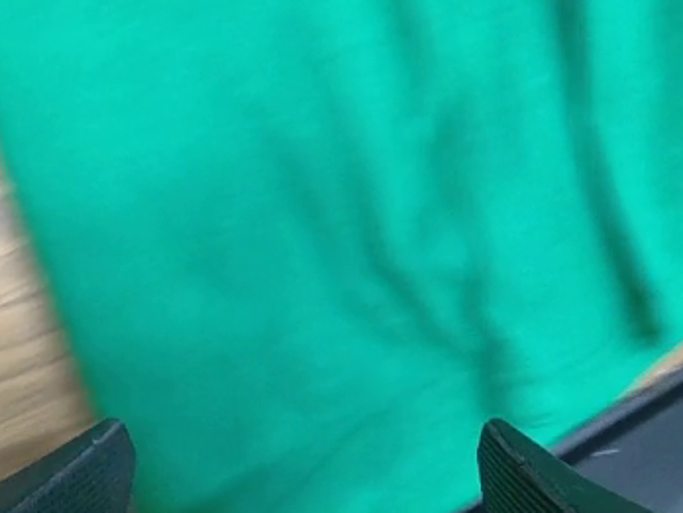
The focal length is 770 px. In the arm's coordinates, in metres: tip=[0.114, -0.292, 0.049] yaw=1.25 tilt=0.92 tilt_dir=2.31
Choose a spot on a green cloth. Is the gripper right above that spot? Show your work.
Green cloth: pixel (391, 152)
Spot straight below the gripper: (227, 412)
Gap right in the image: about 0.045 m
Gap up in the image: about 0.061 m
Image right, in the arm's axes = (cos(yaw), sin(yaw)) = (cos(1.25), sin(1.25)) = (0.315, 0.949)
Image up, in the arm's axes = (-sin(yaw), cos(yaw)) = (-0.949, 0.315)
Move = gap right * image right + gap up * image up = 0.045 * (0.315, 0.949) + 0.061 * (-0.949, 0.315) = (-0.044, 0.062) m
Goal = tip + move = (0.114, -0.292) + (-0.044, 0.062) = (0.070, -0.230) m
Distance to move = sqrt((-0.044)^2 + 0.062^2) = 0.076 m
Lined up (within 0.02 m)? 0.076 >= 0.02, so no
